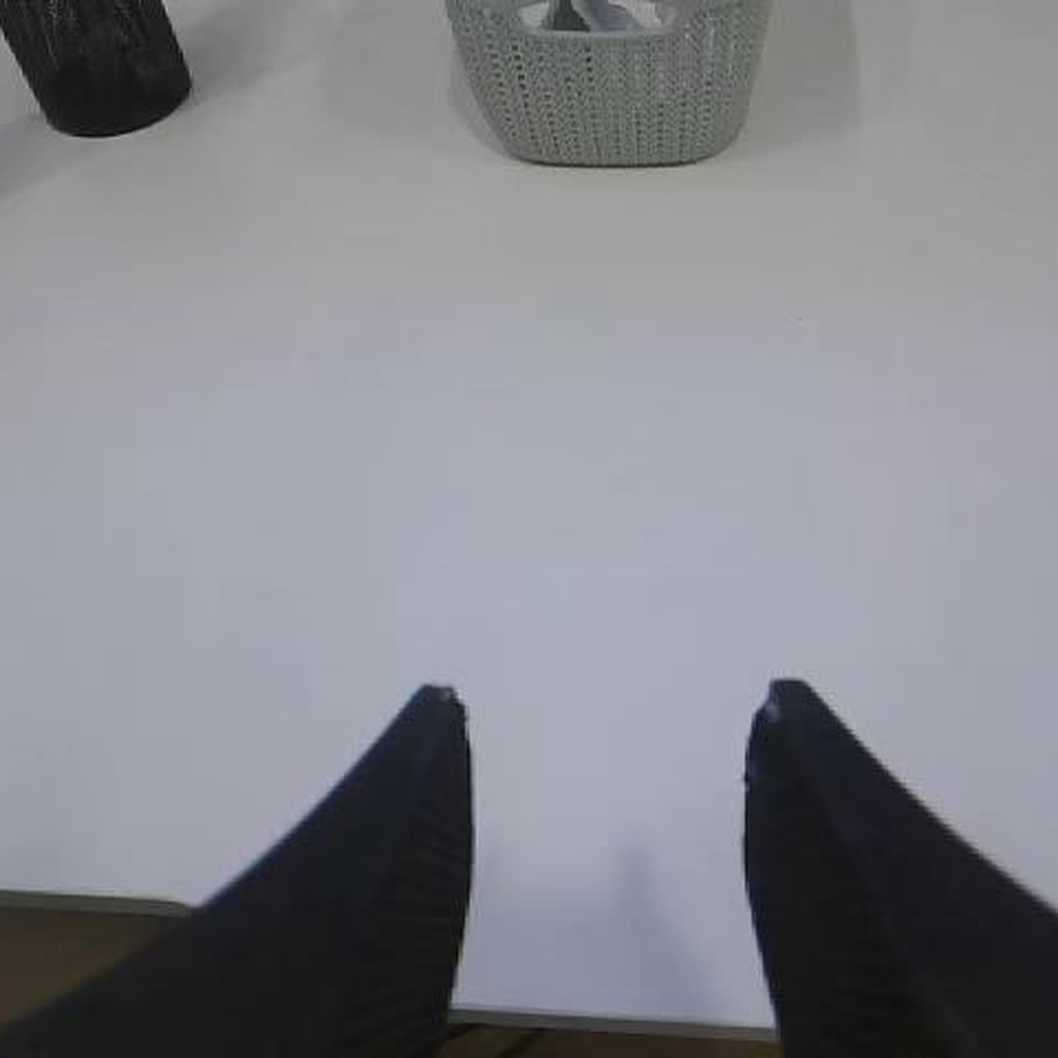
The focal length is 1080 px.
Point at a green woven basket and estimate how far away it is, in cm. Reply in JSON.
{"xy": [611, 78], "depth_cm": 48.3}
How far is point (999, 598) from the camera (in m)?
0.370
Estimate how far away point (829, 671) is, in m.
0.358
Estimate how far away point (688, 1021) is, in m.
0.298
